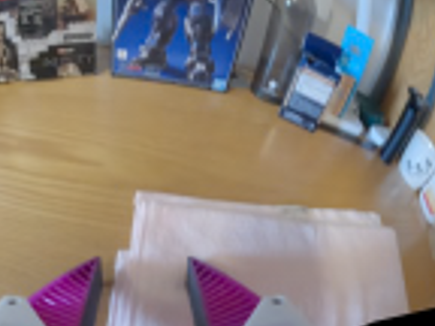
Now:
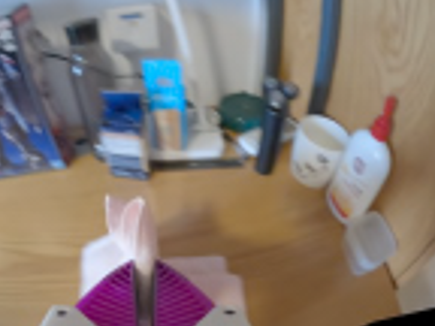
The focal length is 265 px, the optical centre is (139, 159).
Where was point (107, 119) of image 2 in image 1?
[310, 57]
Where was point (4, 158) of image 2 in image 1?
[160, 53]
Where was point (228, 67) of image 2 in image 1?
hidden
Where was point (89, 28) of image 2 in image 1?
out of view
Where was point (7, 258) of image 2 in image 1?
[170, 171]
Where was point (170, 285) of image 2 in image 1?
on the gripper
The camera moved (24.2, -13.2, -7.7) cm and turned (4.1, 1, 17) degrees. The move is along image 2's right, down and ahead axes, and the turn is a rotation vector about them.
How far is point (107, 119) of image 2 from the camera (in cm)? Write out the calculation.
Same point in image 1: (310, 57)
Lens distortion: too large to triangulate
Estimated depth ≈ 39.9 cm
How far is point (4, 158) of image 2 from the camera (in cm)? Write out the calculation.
Same point in image 1: (160, 53)
Lens distortion: too large to triangulate
Estimated depth ≈ 46.3 cm
